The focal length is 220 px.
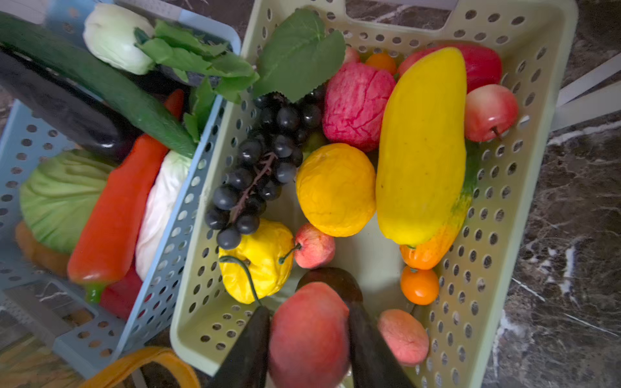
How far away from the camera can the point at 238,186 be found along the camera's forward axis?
159mm

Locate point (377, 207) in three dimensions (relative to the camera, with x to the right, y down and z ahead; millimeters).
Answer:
(48, 11, 157)

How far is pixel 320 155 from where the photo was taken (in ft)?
0.56

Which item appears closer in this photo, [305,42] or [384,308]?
[305,42]

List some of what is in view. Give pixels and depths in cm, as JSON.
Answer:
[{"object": "pink-red peach", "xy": [309, 335], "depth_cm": 8.3}, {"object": "yellow mango", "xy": [423, 151], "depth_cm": 13.7}, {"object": "green basket", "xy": [504, 201], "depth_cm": 14.2}]

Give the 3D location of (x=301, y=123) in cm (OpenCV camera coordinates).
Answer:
(-0.7, -5.1, 17.3)

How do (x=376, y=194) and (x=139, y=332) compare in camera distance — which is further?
(x=139, y=332)

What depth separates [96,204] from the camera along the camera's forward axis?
186mm

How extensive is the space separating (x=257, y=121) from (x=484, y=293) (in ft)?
0.68

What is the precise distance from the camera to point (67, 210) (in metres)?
0.19

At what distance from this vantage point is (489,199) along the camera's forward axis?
6.16 inches

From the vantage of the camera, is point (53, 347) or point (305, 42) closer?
point (305, 42)

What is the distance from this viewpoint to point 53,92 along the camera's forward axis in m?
0.19

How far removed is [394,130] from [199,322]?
0.21 metres

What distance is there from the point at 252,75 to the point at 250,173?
0.219 feet

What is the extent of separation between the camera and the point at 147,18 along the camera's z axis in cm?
18.8

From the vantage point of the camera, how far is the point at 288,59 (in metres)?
0.16

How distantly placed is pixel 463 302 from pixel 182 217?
23.0 cm
